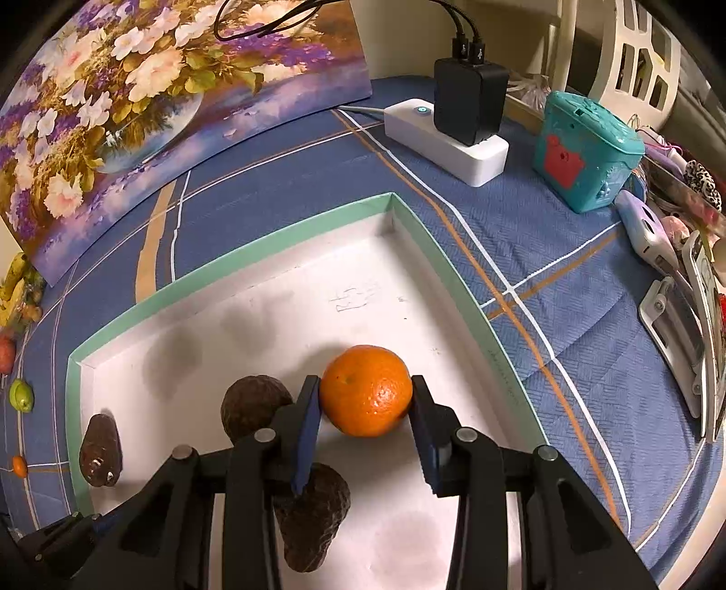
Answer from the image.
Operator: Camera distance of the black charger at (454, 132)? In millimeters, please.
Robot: 175 millimeters
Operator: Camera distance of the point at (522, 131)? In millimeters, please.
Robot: 232 millimeters
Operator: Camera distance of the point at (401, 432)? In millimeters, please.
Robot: 123 millimeters
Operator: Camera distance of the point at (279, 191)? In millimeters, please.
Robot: 210 millimeters
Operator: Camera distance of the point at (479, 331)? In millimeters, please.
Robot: 119 millimeters
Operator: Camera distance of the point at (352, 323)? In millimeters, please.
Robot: 151 millimeters
